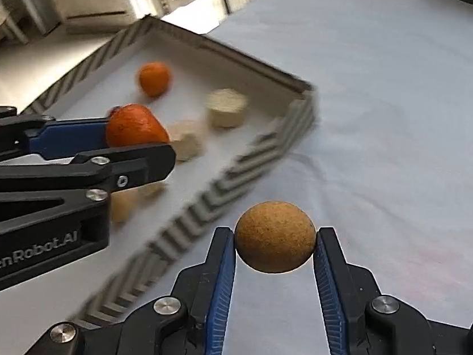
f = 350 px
1. Sweeping across the image from its right edge, which of the small round tan fruit at [272, 237] or the orange at [130, 125] would the gripper draw level with first?
the small round tan fruit
2. Suppose you tipped the photo onto its side so its top edge faced right. Which of the orange at [130, 125] or the small round tan fruit at [272, 237] would sit nearer the right edge?
the orange
3. Which side should I shove the orange at [130, 125] from, left or right, so it slides out of the frame across the closer side edge?
right
4. Cropping away the upper part of the picture bit by bit, which of the orange at [130, 125] or the small round tan fruit at [272, 237] is the last to remain?
the small round tan fruit
